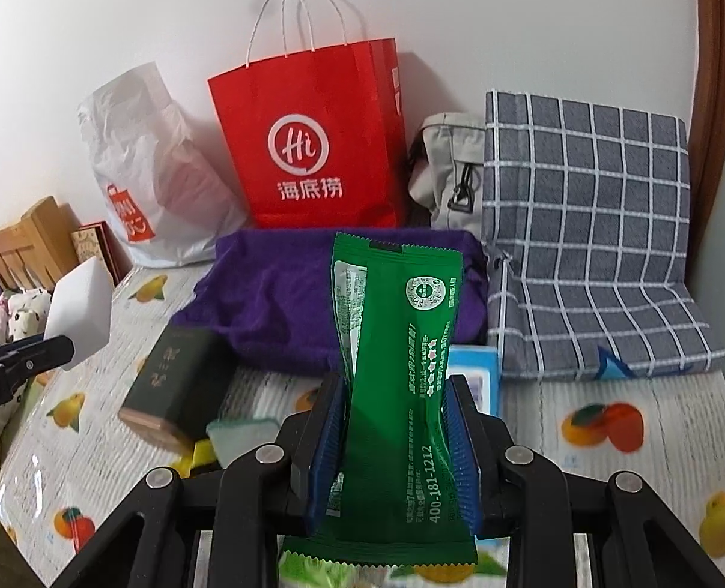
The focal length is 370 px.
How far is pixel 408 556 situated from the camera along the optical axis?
8.1 centimetres

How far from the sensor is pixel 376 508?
0.09m

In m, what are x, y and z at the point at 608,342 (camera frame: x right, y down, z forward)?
(0.233, 0.048, 0.295)

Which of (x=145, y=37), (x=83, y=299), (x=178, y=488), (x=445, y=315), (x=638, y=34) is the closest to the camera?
(x=178, y=488)

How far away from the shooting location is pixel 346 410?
4.27 inches

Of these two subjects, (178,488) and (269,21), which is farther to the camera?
(269,21)

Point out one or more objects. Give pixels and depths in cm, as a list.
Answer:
- checked cloth (584, 242): 35.7 cm
- dark green box (177, 386): 30.3 cm
- grey bag (447, 165): 43.9 cm
- green snack packet (399, 362): 11.8 cm

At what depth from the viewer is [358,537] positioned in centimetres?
8.4

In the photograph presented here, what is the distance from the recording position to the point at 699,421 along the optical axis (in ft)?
0.75

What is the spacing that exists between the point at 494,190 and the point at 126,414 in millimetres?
433

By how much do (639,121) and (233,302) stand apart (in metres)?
0.55

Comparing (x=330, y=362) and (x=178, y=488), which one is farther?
(x=330, y=362)

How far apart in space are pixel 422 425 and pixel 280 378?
0.29m

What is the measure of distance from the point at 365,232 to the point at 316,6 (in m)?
0.35

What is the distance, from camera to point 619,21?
0.32 metres

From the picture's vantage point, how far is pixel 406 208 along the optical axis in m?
0.51

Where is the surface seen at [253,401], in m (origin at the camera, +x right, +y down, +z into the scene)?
(-0.113, 0.109, 0.356)

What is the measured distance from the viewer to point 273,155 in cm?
46.4
